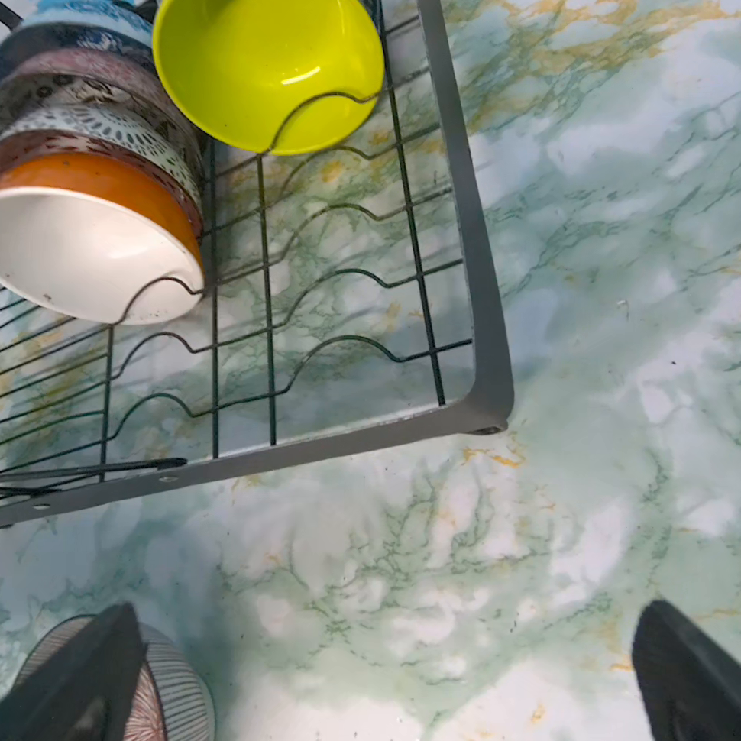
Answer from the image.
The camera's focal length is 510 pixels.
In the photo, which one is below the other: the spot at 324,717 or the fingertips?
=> the spot at 324,717
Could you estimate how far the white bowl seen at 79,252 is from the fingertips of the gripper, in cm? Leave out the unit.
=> 31.1
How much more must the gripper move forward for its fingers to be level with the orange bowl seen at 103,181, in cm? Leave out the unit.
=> 19.1
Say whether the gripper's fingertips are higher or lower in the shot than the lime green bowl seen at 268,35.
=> lower
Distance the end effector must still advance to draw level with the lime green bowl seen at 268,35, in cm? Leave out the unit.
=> 26.6
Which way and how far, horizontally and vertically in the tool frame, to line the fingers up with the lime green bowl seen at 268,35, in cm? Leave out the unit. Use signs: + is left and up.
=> [6.1, 10.3]
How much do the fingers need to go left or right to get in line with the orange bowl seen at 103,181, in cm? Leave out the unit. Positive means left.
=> 13.3
